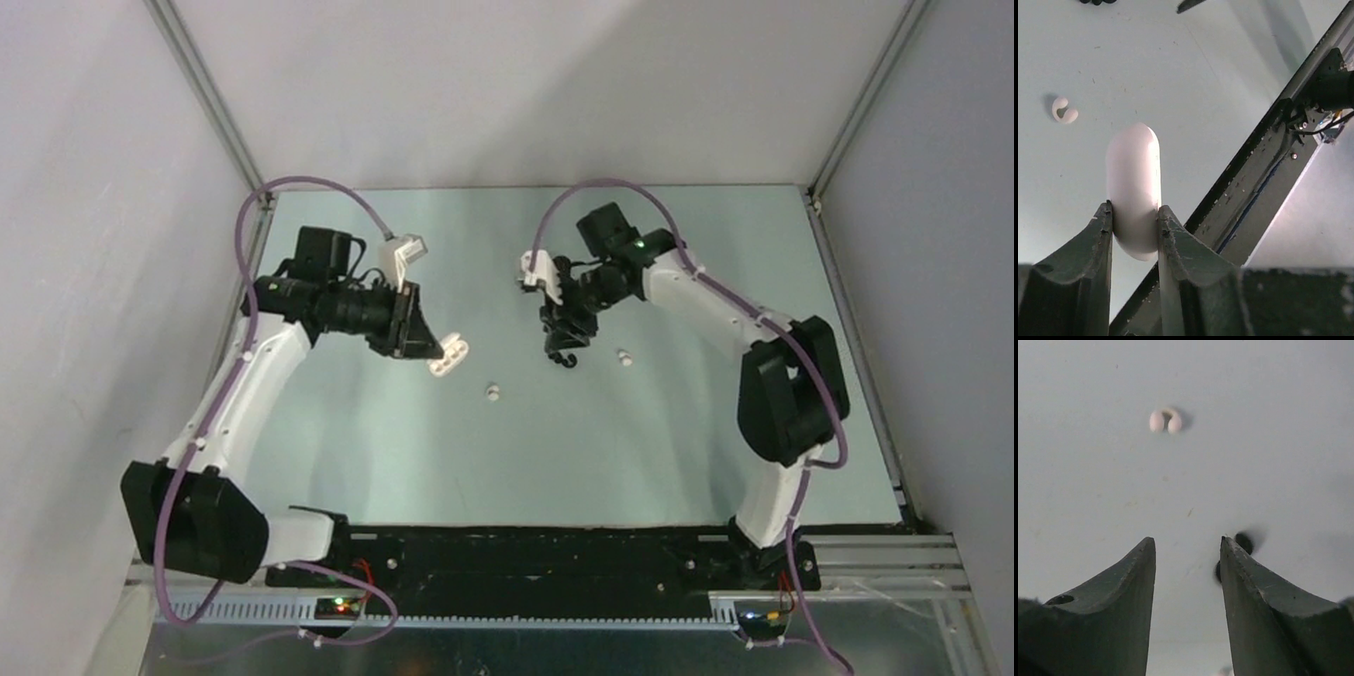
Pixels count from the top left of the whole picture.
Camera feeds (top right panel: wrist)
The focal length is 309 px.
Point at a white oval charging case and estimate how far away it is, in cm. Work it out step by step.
Pixel: (1133, 180)
Opposite edges: (1131, 125), (1135, 258)
Span in pixels = √((1135 − 1131)² + (258 − 125)²) = 133 px
Real span ≈ 6.2 cm
Depth = focal length × real span ÷ span in pixels = 309 × 6.2 ÷ 133 = 14.4 cm
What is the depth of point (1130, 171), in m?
0.14
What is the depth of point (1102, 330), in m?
0.10
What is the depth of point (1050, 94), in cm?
32.0
